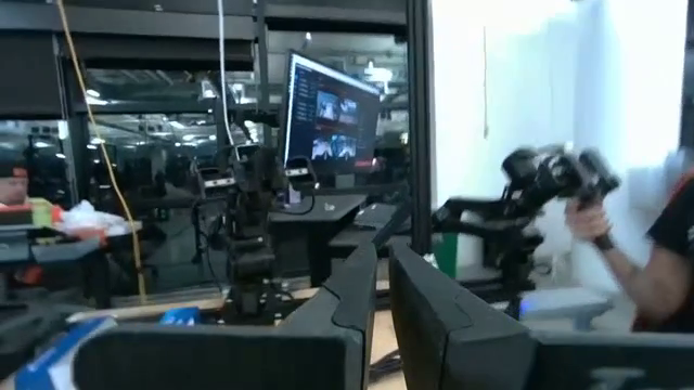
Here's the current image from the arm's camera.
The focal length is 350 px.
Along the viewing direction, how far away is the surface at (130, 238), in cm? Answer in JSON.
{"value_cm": 221.9}
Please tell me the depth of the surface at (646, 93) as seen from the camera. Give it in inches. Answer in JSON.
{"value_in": 89.9}
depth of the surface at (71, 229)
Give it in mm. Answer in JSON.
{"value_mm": 1855}
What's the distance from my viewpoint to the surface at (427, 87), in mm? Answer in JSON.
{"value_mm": 717}
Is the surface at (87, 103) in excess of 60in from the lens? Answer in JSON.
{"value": true}
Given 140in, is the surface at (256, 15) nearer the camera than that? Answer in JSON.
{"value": true}
